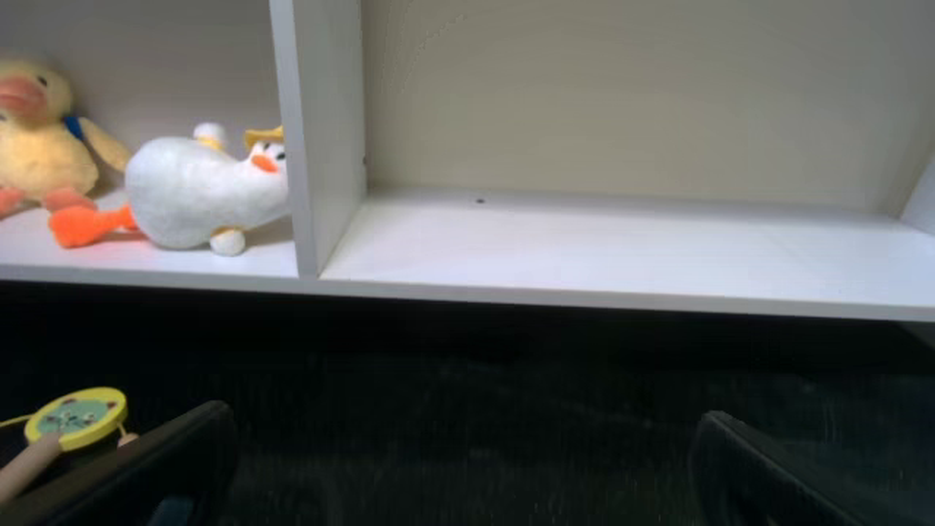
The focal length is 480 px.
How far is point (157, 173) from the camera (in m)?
0.299
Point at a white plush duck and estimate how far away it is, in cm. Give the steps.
Position in the image: (205, 190)
Edge pixels: (167, 247), (172, 138)
Span in the image = sqrt((172 - 167)^2 + (247 - 138)^2) = 109 px
Real span: about 7.2 cm
Distance from the camera = focal length * real span / span in the image = 480 * 7.2 / 109 = 31.7 cm
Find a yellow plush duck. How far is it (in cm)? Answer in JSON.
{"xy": [35, 139], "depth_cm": 35.8}
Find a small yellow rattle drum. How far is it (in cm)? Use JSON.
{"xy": [66, 424], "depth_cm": 28.2}
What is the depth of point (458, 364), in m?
0.381
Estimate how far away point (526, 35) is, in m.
0.412
